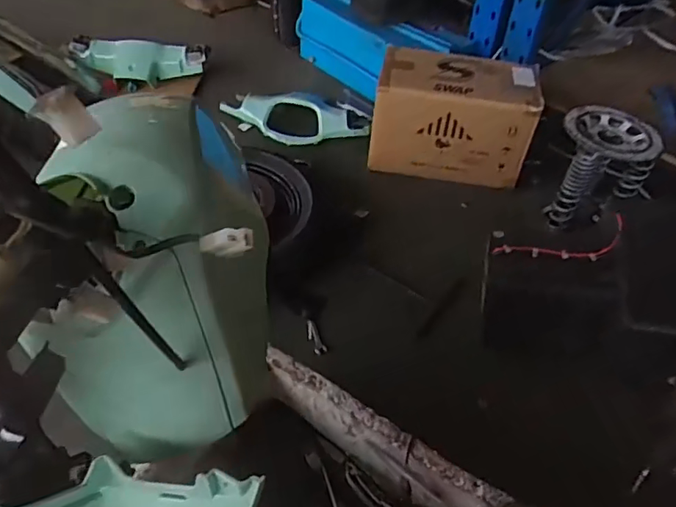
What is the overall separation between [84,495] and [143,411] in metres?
0.075

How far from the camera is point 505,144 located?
1.221 meters

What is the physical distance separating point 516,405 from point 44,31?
1730mm

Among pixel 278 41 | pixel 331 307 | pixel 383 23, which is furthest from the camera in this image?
pixel 278 41

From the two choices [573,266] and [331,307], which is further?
[331,307]

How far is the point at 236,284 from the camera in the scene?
1.589 ft

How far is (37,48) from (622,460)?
1.589 meters

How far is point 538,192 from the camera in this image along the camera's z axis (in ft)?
4.126

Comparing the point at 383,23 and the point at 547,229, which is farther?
the point at 383,23

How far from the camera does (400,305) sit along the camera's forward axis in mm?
1034

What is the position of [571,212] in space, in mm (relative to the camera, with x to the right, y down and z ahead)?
(507, -89, 1201)

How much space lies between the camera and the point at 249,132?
1.478m

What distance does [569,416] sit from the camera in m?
0.968

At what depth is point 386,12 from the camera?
4.552 ft

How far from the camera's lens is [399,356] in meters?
1.024

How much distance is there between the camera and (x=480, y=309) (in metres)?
1.094

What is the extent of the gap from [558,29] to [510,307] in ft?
2.661

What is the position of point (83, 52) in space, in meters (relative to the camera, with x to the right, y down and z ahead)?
(-0.705, -0.556, 1.529)

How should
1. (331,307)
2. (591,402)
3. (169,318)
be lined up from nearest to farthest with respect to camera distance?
(169,318) → (591,402) → (331,307)

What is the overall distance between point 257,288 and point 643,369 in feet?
2.192

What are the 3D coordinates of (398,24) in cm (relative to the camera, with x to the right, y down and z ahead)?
(15.3, -57.7, 139.2)

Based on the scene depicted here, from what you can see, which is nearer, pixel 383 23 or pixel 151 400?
pixel 151 400

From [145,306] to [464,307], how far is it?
807 millimetres
